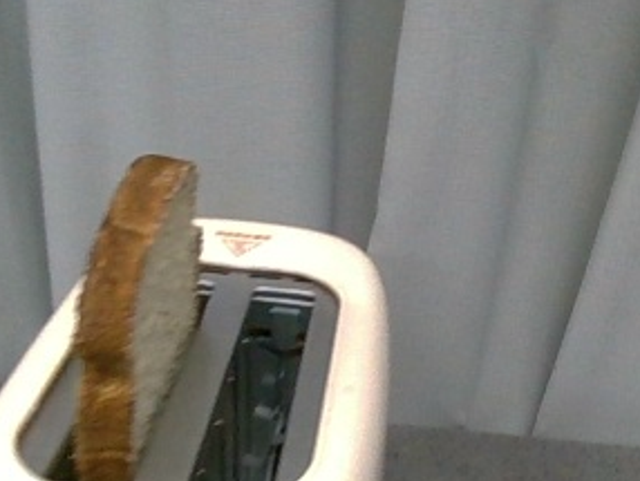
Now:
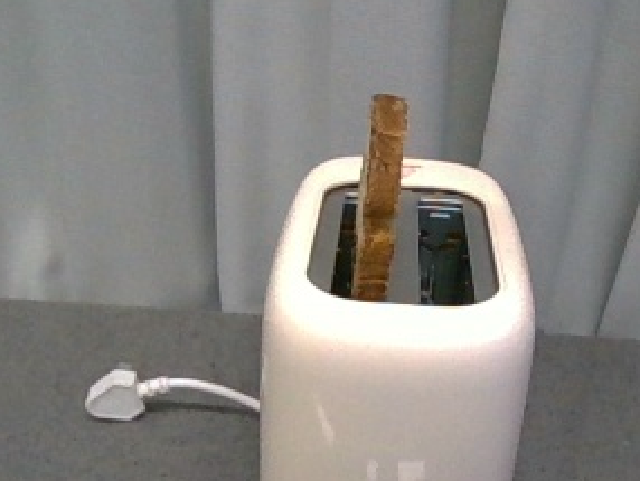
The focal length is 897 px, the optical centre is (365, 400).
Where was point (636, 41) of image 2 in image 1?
[581, 71]
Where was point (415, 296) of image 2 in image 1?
[181, 473]
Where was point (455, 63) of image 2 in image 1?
[345, 91]
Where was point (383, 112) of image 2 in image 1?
[132, 191]
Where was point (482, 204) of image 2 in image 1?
[338, 300]
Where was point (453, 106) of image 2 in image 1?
[346, 139]
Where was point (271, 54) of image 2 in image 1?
[103, 72]
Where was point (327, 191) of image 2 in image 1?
hidden
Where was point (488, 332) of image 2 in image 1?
out of view
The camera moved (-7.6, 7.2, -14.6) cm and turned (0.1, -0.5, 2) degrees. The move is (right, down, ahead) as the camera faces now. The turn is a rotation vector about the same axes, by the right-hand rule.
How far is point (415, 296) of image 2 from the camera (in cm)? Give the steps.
In image 1: (181, 473)
Lens distortion: small
Without the rotation = (181, 473) rotated by (-0.1, 0.5, -2) degrees = (192, 481)
Parallax in x = 192 - 415 = -223 px
Pixels from centre = 192 - 365 = -173 px
Depth = (focal length * move right - pixels from centre * move ahead) / parallax = (897 * (-7.6) - (-173) * (-14.6)) / (-223) = (-6817.2 - 2525.8) / (-223) = -9343 / (-223) = 41.9 cm
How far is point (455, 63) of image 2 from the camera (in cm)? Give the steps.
In image 1: (345, 91)
Lens distortion: small
Without the rotation = (345, 91) rotated by (-0.1, 0.5, -2) degrees = (342, 94)
Parallax in x = 342 - 455 = -113 px
Pixels from centre = 342 - 365 = -23 px
Depth = (focal length * move right - pixels from centre * move ahead) / parallax = (897 * (-7.6) - (-23) * (-14.6)) / (-113) = (-6817.2 - 335.8) / (-113) = -7153 / (-113) = 63.3 cm
